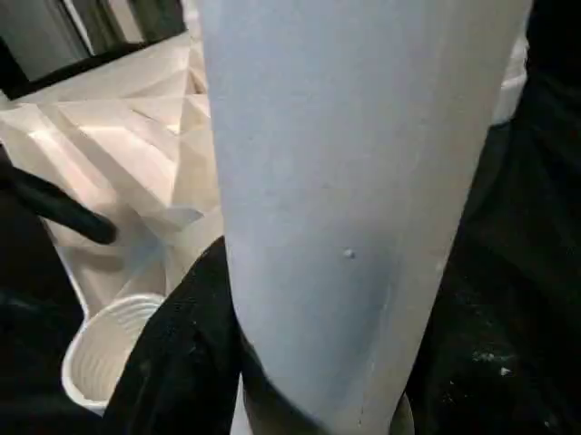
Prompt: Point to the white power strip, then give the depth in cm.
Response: White power strip not visible

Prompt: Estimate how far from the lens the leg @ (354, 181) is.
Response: 4.7 cm

